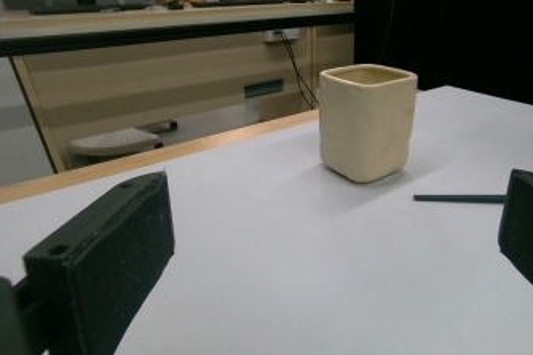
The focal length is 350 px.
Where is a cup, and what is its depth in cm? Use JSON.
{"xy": [367, 91], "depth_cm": 31.6}
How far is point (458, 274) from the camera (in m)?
0.252
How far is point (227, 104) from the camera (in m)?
1.604
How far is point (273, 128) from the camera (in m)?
0.580
